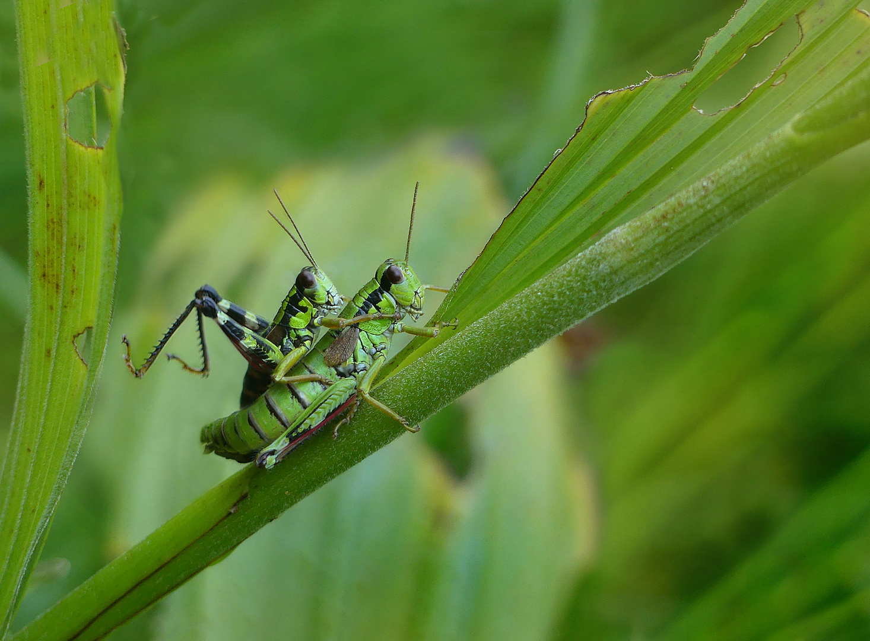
Q1. Camera-to-mating grasshopper pair at x=298, y=362 range? [m] A rough figure will do. Format: JSON
A1. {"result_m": 0.07}

